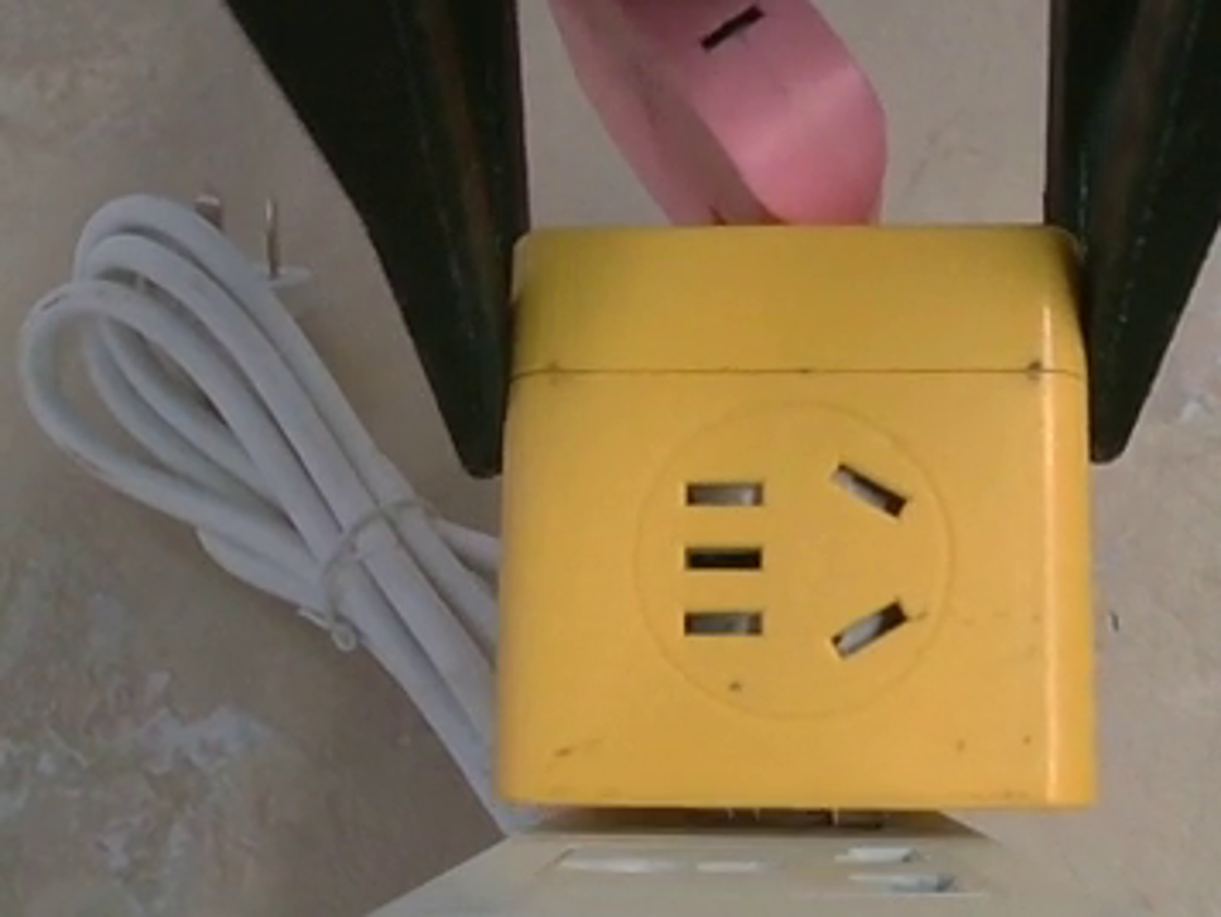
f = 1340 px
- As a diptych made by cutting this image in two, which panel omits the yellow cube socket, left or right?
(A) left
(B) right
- A
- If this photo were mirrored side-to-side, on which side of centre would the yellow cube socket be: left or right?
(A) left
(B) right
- A
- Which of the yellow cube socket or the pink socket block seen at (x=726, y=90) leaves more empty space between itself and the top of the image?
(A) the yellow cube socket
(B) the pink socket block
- A
